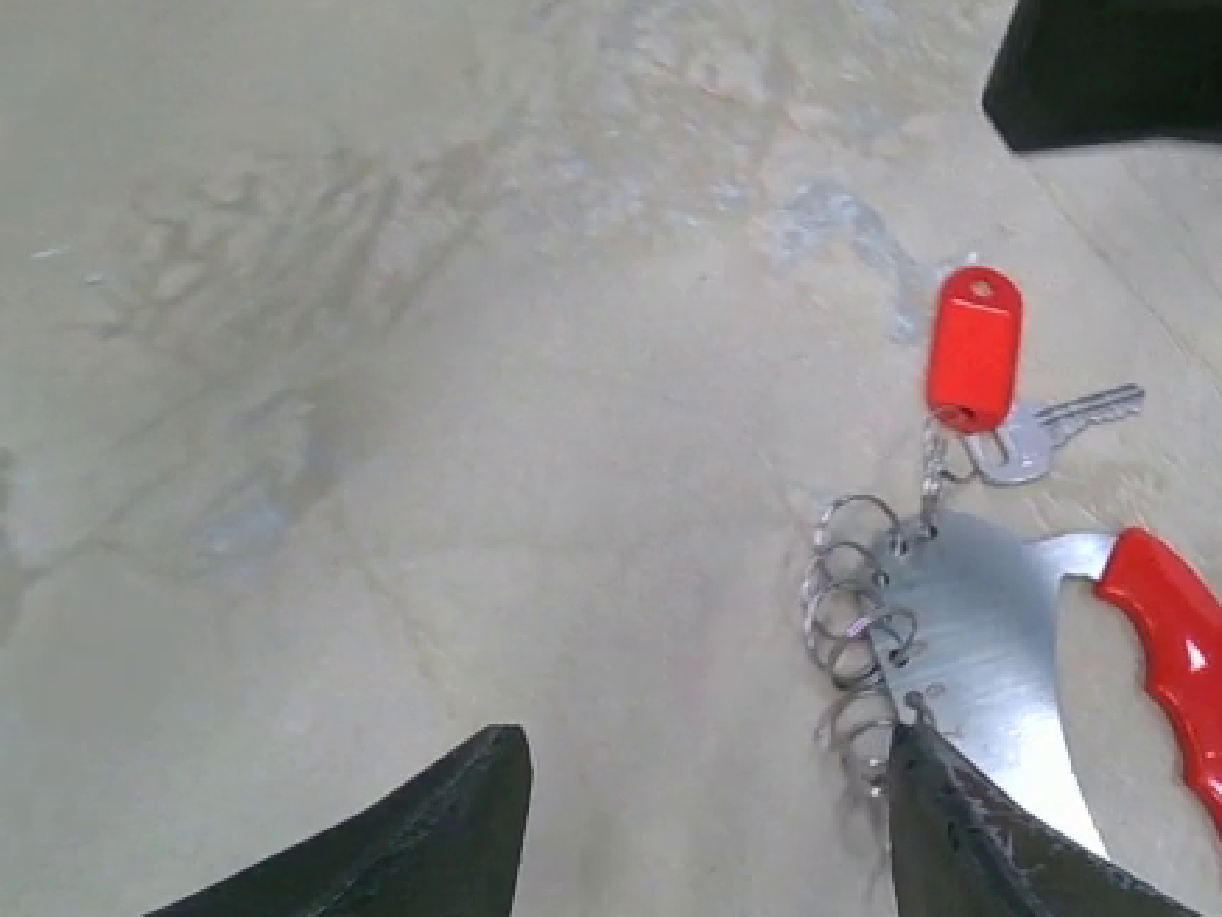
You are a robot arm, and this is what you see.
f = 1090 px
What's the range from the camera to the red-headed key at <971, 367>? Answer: That's 27.2 centimetres.
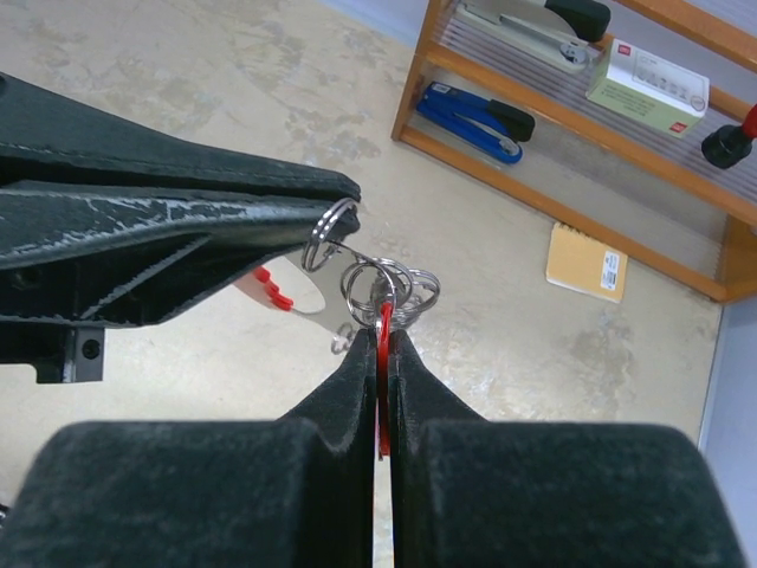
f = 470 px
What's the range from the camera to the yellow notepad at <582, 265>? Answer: That's 59.1 centimetres.
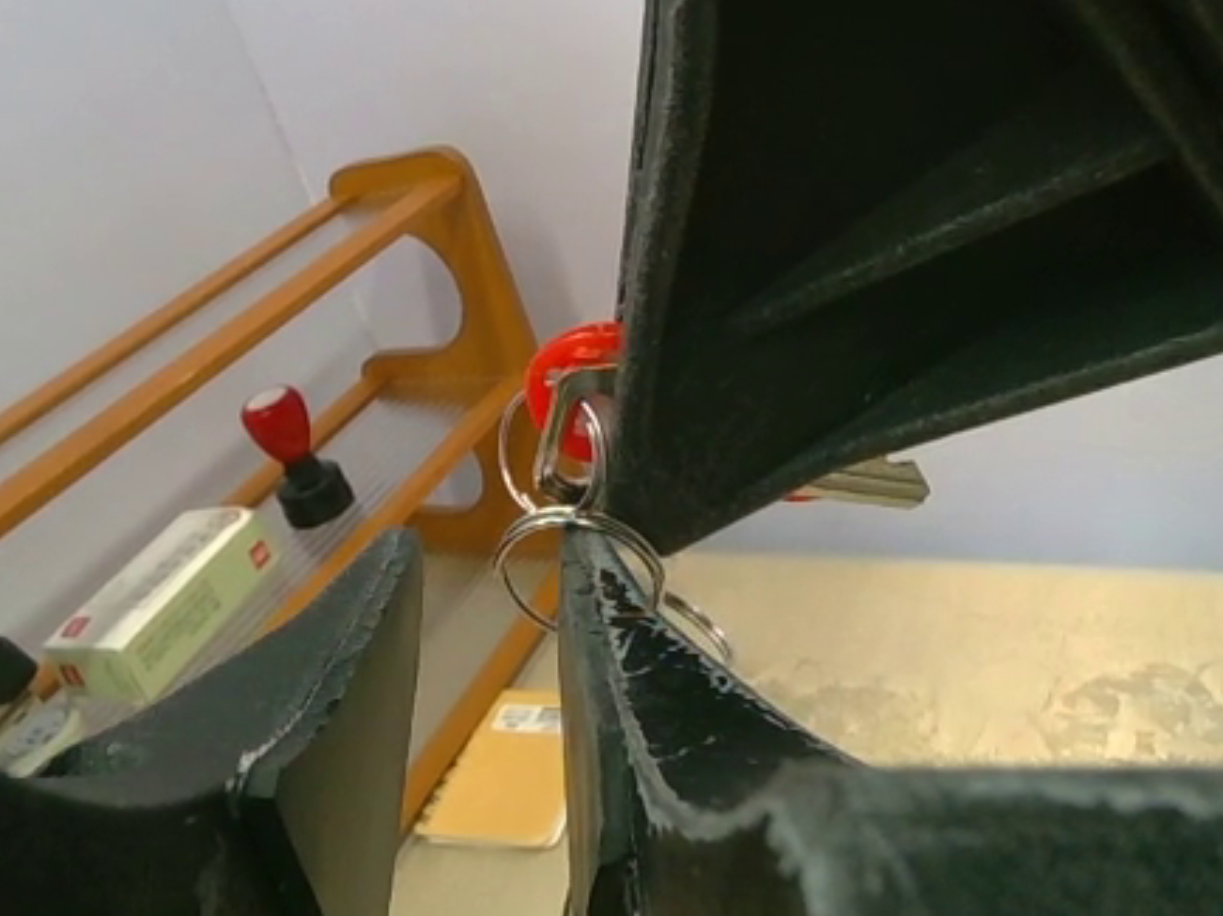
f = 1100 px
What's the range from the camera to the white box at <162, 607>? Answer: That's 52.5 centimetres.
